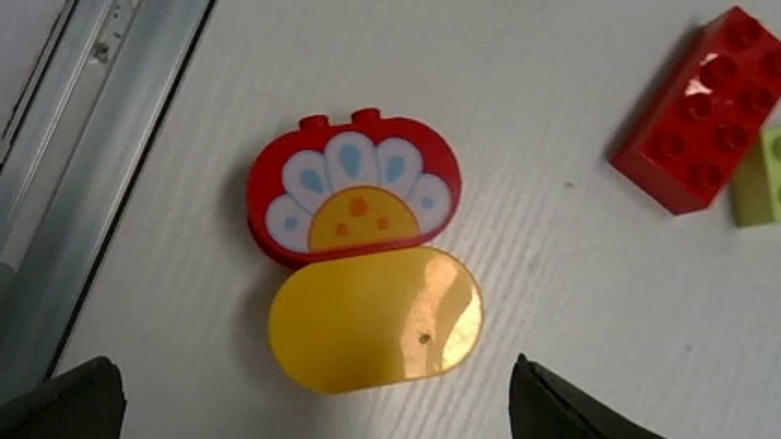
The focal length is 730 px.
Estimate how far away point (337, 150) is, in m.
0.210
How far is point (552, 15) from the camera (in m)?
0.253
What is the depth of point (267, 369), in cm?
23.6
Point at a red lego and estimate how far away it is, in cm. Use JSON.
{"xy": [687, 145], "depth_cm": 23.4}
